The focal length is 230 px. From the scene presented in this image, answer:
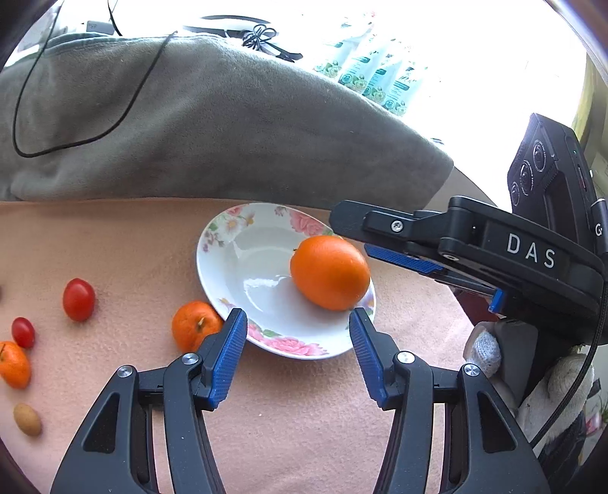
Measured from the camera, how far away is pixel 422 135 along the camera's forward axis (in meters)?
0.307

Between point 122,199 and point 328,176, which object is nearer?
point 122,199

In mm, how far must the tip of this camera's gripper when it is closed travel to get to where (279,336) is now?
52

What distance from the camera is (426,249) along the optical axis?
82 millimetres

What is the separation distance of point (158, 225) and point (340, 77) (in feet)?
1.353

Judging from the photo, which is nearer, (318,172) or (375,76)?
(318,172)

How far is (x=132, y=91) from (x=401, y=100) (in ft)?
1.686

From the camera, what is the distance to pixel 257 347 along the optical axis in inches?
6.92

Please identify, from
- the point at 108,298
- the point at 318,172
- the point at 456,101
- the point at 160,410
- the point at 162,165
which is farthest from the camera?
the point at 456,101

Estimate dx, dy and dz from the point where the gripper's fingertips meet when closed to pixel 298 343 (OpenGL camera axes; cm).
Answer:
(-0.1, -3.4, -3.7)

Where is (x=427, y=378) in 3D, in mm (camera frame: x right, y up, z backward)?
(43, -42, -61)

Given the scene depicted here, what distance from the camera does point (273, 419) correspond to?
13.6cm

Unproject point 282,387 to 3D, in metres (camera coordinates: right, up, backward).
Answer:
(-0.014, -0.104, -0.158)

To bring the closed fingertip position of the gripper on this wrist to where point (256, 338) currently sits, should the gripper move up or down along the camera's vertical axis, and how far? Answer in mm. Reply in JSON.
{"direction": "down", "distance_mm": 24}

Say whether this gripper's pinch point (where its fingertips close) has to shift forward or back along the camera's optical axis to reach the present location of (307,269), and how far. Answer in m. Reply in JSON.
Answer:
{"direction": "forward", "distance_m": 0.061}

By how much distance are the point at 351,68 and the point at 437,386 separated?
1.683ft

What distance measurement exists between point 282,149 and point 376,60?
33.0cm

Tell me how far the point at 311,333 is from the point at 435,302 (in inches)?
9.58

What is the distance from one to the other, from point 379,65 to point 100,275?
558 millimetres

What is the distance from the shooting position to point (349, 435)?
140 mm

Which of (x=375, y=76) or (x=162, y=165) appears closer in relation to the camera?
(x=162, y=165)

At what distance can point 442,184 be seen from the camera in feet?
1.262

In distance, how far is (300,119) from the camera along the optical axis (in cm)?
22.2

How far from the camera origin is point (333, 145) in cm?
26.3

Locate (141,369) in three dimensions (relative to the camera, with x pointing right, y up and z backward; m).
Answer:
(-0.113, -0.084, -0.123)

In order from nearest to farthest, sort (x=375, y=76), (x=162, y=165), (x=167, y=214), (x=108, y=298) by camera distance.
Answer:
1. (x=108, y=298)
2. (x=162, y=165)
3. (x=167, y=214)
4. (x=375, y=76)

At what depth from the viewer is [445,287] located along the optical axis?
364 mm
